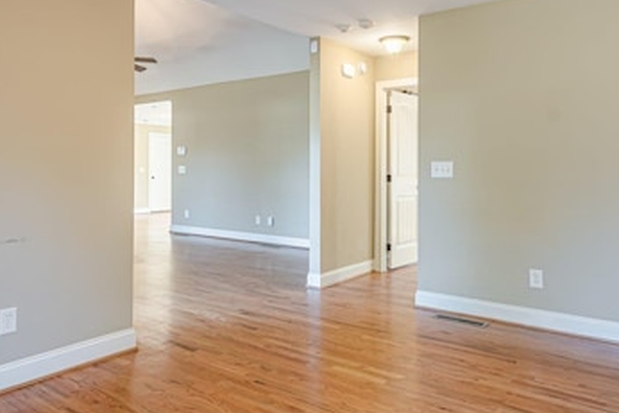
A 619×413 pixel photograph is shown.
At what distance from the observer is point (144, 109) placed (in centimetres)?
1001

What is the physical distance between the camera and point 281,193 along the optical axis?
295 inches

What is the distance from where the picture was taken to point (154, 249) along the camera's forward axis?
7056 millimetres

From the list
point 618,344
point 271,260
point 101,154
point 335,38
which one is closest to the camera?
point 101,154

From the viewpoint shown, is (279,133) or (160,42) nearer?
(160,42)

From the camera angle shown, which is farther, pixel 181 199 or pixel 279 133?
pixel 181 199

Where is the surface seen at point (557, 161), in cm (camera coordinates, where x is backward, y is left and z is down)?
(-368, -176, -34)

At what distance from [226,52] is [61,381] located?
445cm

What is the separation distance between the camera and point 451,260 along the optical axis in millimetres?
4202

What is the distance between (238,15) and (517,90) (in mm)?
2487

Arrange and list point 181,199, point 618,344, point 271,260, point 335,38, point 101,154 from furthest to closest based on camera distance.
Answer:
point 181,199 > point 271,260 > point 335,38 > point 618,344 > point 101,154

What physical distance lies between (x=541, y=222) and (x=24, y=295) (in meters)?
3.42

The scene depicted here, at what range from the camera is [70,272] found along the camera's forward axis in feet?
9.28

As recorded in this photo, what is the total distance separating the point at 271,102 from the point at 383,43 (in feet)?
9.55

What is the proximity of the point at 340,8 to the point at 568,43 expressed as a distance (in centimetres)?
166

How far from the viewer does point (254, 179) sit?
7.74 meters

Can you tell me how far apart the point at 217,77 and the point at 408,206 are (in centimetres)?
376

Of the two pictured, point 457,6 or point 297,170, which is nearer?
point 457,6

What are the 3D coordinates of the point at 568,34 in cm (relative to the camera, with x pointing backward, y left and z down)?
(-355, -181, -123)

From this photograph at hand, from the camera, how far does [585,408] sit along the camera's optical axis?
2.63m

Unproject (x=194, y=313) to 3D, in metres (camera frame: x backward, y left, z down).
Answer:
(-4.04, 0.94, 0.84)

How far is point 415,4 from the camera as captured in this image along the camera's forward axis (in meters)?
3.81

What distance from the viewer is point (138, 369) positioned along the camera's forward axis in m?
2.92
